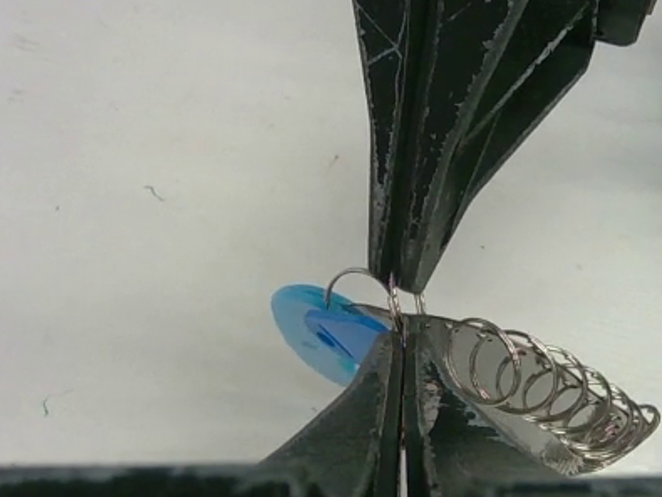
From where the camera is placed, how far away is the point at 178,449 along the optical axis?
32.6cm

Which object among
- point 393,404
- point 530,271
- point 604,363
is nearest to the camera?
point 393,404

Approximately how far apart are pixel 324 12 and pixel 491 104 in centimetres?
36.5

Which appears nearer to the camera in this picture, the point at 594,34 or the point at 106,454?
the point at 594,34

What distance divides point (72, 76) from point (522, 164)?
31.0cm

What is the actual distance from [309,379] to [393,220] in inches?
7.92

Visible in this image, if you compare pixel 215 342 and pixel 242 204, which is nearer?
pixel 215 342

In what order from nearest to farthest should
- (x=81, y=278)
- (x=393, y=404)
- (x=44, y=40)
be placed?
(x=393, y=404) → (x=81, y=278) → (x=44, y=40)

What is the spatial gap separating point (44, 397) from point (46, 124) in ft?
0.624

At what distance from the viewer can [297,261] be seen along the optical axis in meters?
0.372

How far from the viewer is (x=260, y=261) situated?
0.375 m

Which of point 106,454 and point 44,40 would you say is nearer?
point 106,454

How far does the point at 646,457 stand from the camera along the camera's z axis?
291mm

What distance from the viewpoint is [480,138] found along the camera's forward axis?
15.6 centimetres

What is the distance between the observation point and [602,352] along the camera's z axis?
0.320 metres

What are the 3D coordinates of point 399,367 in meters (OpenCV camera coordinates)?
(0.013, 0.022, 0.120)

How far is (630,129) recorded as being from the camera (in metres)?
0.392

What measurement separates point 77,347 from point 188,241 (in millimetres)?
81

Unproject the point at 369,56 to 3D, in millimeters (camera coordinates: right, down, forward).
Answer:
(8, -39, 132)

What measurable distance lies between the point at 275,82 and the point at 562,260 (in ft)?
0.732

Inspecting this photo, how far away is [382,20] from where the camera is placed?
0.416 feet

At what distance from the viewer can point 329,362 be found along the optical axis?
21.2 centimetres

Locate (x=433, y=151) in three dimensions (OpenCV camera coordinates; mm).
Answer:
(21, -20, 135)
